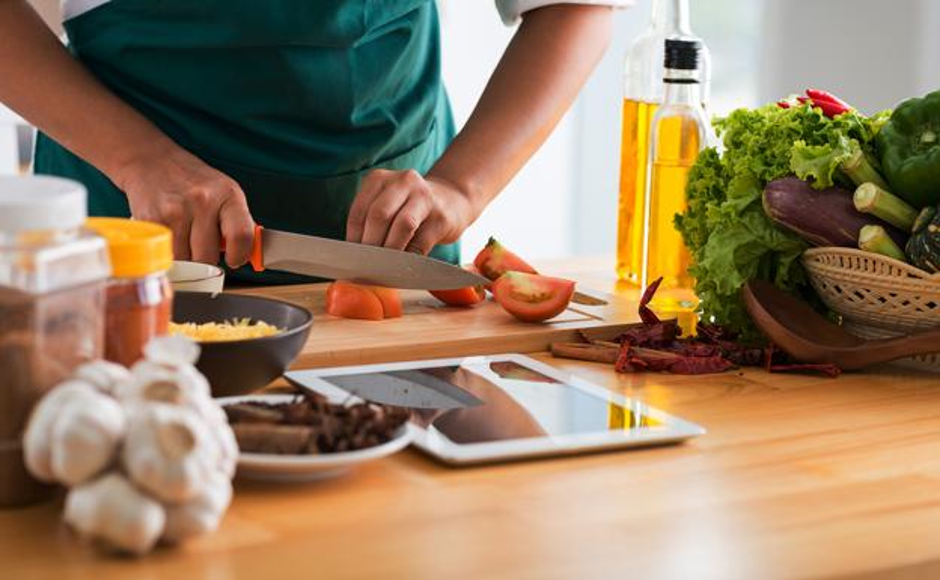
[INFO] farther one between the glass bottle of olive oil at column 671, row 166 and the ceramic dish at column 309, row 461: The glass bottle of olive oil
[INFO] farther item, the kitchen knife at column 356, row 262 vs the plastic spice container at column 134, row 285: The kitchen knife
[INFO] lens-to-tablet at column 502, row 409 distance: 1.39m
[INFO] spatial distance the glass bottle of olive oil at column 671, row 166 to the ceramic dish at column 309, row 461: 0.61m
